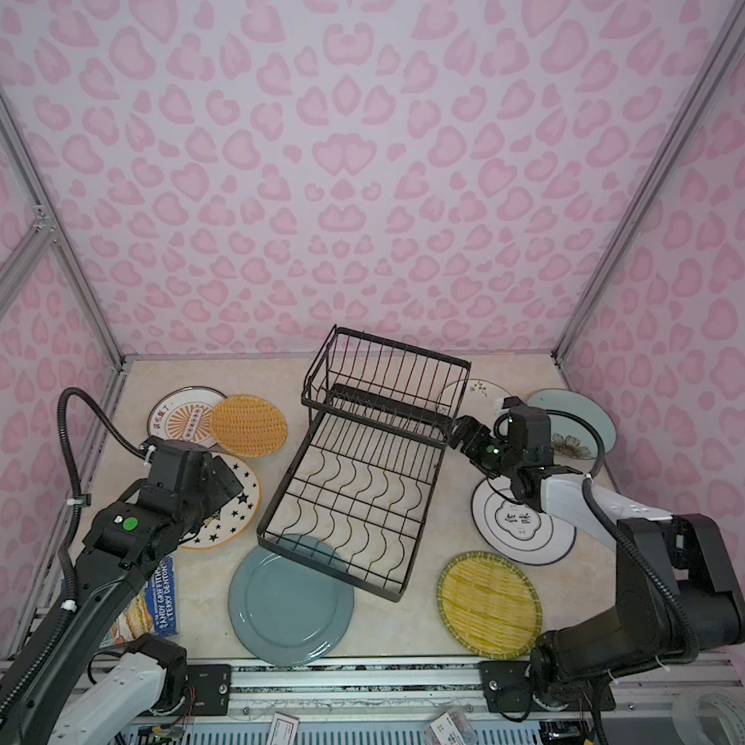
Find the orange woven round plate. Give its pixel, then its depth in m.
(246, 426), 1.065 m
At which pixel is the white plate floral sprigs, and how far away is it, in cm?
(480, 399), 88.9 cm
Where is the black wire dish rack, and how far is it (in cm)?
(353, 505), 93.3 cm
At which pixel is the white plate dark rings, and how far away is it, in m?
(523, 533), 0.914 m
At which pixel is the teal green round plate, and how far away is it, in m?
(302, 617), 0.814 m
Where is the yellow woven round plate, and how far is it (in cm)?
(491, 607), 82.6 cm
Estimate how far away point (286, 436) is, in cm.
106.5
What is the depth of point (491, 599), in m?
0.841
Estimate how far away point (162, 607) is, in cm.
81.1
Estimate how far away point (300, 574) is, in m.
0.860
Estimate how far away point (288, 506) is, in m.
0.955
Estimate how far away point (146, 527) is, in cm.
50.6
